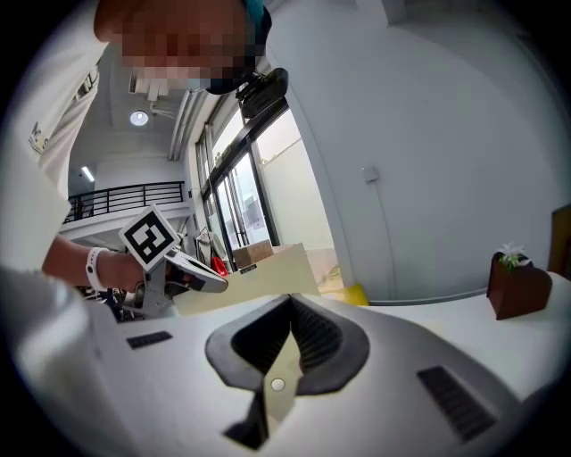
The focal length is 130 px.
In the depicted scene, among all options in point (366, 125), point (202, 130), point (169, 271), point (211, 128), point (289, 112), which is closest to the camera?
point (169, 271)

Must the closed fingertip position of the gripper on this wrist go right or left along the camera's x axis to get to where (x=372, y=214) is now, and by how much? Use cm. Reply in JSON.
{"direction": "right", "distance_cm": 53.2}

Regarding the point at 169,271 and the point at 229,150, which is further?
the point at 229,150

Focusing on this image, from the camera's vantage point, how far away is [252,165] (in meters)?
1.83

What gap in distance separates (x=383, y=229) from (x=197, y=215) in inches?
163.93

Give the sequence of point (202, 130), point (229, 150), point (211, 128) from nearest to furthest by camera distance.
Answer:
point (229, 150)
point (211, 128)
point (202, 130)

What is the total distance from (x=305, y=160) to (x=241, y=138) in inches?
49.14

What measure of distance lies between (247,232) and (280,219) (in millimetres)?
840

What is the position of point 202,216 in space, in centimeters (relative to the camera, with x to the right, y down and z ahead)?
(-250.3, -32.3, 348.3)

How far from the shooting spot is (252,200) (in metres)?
2.03

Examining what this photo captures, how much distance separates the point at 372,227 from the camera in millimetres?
783

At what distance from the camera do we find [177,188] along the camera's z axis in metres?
4.07

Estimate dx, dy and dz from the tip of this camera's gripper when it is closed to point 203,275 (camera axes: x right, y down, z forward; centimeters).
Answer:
(-13.2, 2.5, 8.5)

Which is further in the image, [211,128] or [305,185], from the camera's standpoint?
[211,128]

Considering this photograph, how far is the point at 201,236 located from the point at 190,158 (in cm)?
283.1

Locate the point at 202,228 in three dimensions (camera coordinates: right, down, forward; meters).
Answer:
(-2.438, 0.011, 3.442)

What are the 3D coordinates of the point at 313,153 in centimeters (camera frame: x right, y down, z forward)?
(18.5, -55.7, 93.6)

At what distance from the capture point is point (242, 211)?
2.29 metres

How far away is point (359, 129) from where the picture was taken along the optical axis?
700 mm

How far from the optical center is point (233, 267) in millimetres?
2872

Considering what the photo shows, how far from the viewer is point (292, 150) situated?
143.1cm

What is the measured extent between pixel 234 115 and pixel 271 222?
2.38 meters

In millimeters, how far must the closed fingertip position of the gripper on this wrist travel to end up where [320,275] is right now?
1564

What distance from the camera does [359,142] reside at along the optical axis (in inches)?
28.48

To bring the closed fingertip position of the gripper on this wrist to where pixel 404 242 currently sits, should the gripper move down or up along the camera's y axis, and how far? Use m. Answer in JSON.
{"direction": "down", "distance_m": 0.035}

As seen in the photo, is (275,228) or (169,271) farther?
(275,228)

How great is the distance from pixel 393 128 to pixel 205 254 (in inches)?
129.04
